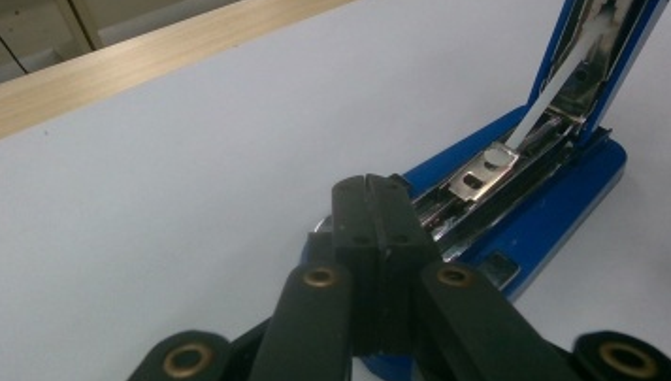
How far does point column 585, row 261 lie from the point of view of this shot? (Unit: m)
0.142
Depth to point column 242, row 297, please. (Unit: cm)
13.4
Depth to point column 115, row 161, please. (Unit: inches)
7.0
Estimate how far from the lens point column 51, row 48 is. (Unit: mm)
1098
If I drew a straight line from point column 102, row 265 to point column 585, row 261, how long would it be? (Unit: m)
0.168
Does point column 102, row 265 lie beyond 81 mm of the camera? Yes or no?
yes
